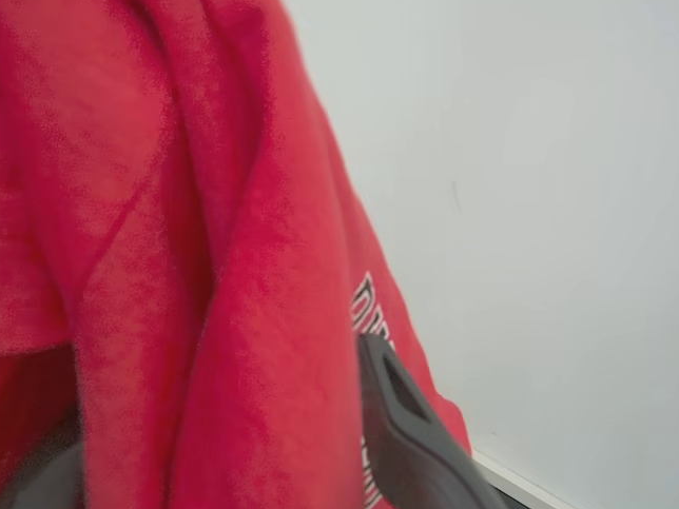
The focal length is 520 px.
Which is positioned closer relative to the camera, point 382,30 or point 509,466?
point 382,30

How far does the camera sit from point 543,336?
562 millimetres

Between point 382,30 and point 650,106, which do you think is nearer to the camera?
point 650,106

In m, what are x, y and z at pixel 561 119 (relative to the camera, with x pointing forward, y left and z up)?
(0.485, -0.186, 0.114)

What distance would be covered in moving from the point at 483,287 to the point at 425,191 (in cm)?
12.2

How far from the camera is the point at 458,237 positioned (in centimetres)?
58.2

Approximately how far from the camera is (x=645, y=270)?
0.48 meters

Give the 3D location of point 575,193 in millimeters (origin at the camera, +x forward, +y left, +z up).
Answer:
(498, -205, 52)

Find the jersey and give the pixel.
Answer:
[135,265]

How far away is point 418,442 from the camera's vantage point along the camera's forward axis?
0.08m

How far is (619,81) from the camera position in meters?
0.45

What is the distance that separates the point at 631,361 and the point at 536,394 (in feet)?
0.35

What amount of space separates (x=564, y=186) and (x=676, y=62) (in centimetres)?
12.0

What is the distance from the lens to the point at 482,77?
51.4cm

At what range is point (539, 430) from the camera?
23.72 inches

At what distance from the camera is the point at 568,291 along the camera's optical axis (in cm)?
53.1

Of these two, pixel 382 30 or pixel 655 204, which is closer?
pixel 655 204

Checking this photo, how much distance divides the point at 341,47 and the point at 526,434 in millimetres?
486
